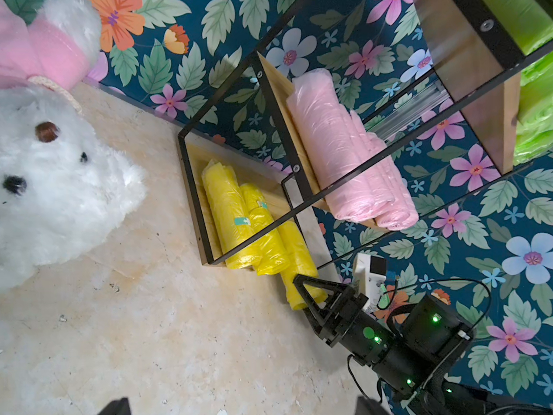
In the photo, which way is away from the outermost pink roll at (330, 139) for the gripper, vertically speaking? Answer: down
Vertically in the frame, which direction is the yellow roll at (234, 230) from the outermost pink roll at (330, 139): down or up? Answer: down
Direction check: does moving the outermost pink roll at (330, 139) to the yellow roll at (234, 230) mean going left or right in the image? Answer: left
